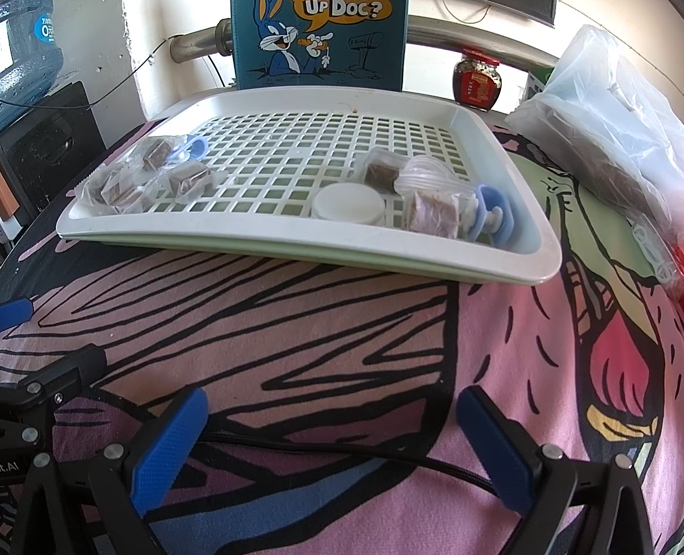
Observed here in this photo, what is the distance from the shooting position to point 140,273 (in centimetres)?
15.2

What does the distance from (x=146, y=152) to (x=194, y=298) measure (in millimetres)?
121

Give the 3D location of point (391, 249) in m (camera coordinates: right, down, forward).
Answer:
(0.019, -0.011, 0.113)

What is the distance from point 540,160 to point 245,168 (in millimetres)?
319

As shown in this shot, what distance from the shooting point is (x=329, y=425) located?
4.08 inches

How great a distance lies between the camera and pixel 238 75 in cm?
37.4

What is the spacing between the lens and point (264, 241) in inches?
4.60

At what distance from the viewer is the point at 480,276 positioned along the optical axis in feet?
0.378

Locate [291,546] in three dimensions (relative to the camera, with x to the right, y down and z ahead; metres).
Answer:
(-0.017, 0.092, 0.071)

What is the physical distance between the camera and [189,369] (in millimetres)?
116

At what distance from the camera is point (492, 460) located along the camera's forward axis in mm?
71

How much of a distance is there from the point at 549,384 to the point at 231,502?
0.147 metres

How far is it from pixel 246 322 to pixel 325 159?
0.457 feet

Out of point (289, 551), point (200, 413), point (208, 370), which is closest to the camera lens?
point (289, 551)

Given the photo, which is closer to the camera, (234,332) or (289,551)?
(289,551)

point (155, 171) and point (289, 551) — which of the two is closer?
point (289, 551)

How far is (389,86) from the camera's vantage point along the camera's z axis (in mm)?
369

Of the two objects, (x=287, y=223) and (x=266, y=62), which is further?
(x=266, y=62)

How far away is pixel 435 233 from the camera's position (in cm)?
14.0

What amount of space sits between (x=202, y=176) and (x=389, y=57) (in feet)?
1.114

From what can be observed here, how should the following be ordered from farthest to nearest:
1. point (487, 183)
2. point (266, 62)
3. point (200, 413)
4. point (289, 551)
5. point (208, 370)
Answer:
1. point (266, 62)
2. point (487, 183)
3. point (208, 370)
4. point (200, 413)
5. point (289, 551)

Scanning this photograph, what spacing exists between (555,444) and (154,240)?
211 millimetres

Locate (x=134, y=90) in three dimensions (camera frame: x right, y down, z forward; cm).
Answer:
(-35.0, -33.4, 34.6)
